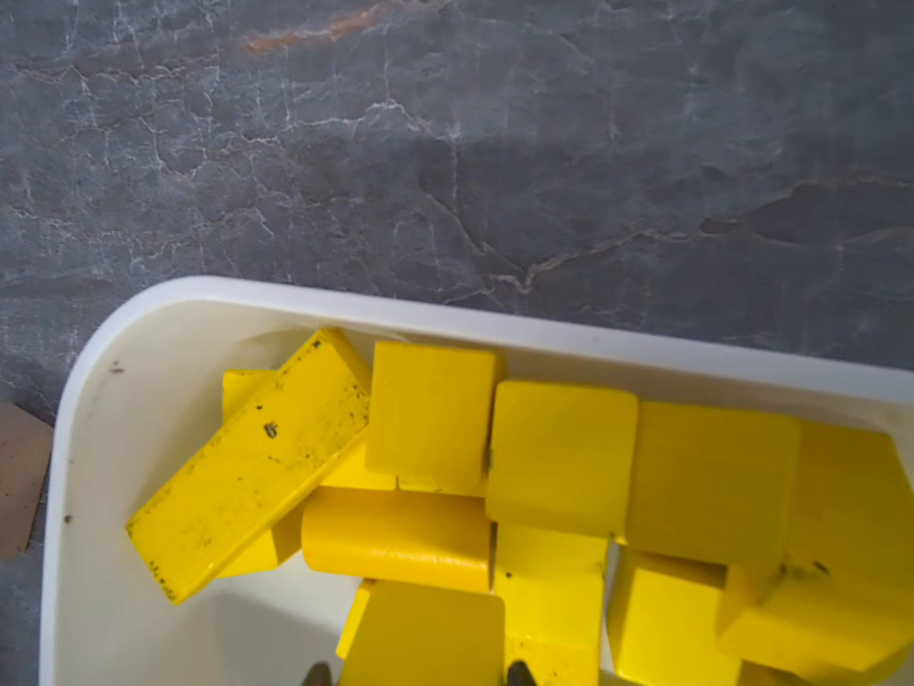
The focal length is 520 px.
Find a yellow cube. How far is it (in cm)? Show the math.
Pixel: (562, 429)
Edges: (552, 529), (568, 385)
Size in pixels = sqrt((568 - 552)^2 + (529 - 385)^2) = 145 px
True size ≈ 2.9 cm
Depth = focal length * true size / size in pixels = 520 * 2.9 / 145 = 10.4 cm
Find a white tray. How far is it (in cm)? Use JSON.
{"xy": [170, 684], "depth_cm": 18.2}
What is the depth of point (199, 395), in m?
0.169
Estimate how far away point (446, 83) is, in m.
0.173
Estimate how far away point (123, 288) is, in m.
0.212
